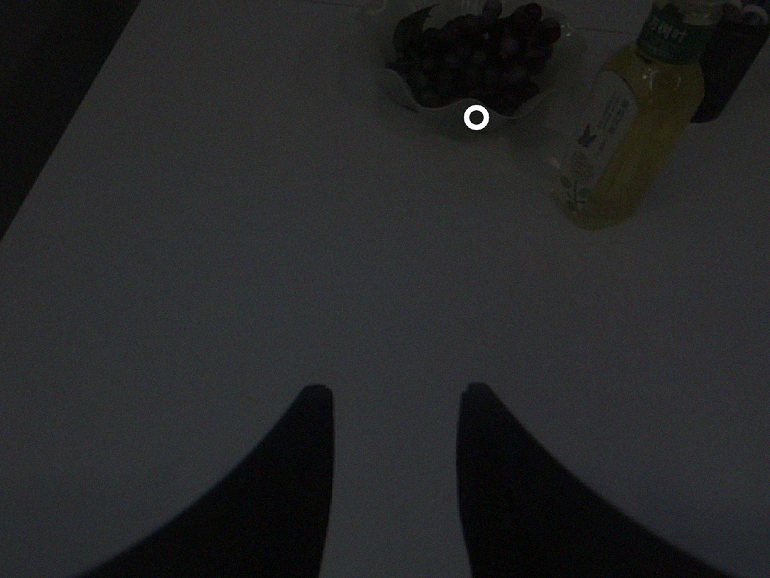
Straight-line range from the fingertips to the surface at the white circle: 16.9 inches.
